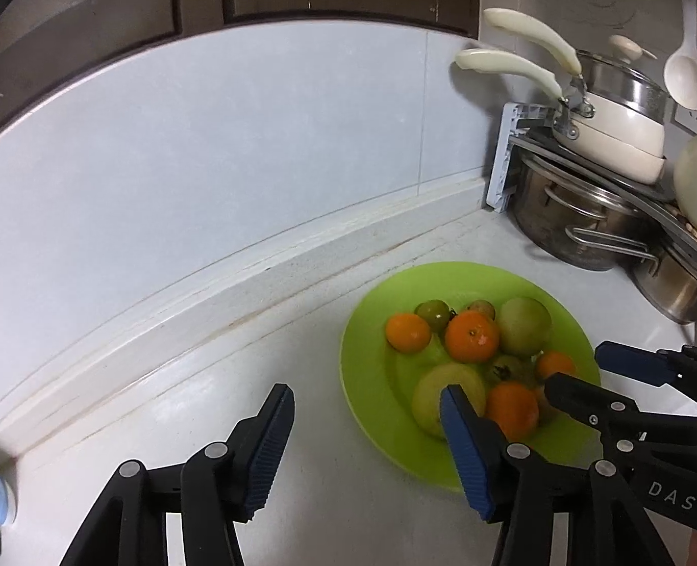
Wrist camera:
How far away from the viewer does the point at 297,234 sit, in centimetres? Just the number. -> 28.8
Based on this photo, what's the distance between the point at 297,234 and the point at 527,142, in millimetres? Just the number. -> 293
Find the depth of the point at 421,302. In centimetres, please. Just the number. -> 27.6
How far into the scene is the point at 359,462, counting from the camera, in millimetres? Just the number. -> 182
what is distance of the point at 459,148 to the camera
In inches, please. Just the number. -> 13.8
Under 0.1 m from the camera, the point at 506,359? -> No.
